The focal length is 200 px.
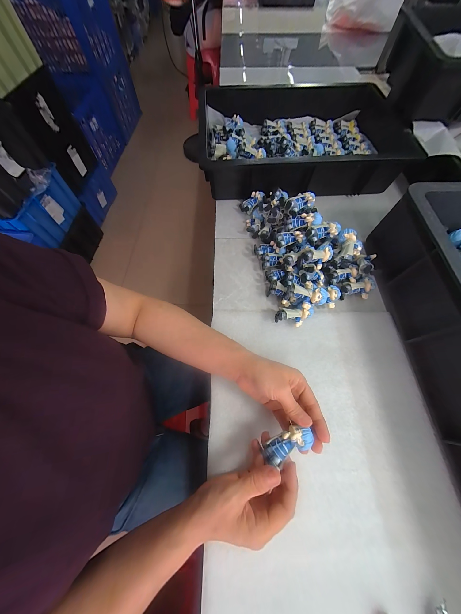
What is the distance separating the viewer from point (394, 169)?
1.386ft

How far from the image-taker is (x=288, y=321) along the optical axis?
346mm

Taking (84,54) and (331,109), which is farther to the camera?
(84,54)

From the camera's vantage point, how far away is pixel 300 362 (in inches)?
12.40

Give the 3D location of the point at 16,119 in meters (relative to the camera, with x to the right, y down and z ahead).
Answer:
(-0.917, -0.803, 0.855)

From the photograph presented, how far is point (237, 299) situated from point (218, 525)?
0.286 m

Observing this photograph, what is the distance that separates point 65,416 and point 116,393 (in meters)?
0.055

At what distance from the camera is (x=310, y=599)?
0.712 feet

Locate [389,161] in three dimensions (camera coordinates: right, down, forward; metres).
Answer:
(0.315, -0.289, 0.396)

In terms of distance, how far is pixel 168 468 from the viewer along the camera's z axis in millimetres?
424

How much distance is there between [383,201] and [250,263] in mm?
378

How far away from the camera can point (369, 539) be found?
0.236m

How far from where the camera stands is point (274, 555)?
233 millimetres

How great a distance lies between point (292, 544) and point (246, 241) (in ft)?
1.510

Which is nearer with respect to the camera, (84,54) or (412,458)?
(412,458)

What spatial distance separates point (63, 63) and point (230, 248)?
2.638 m

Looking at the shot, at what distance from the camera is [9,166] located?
2.854 feet

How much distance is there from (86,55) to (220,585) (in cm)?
277.2

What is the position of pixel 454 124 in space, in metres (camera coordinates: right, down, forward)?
(0.504, -0.413, 0.451)

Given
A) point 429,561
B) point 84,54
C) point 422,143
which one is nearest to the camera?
point 429,561

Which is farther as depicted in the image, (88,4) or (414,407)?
(88,4)

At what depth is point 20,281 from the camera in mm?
163

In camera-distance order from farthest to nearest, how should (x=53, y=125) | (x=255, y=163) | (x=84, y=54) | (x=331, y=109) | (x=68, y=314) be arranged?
1. (x=84, y=54)
2. (x=53, y=125)
3. (x=331, y=109)
4. (x=255, y=163)
5. (x=68, y=314)
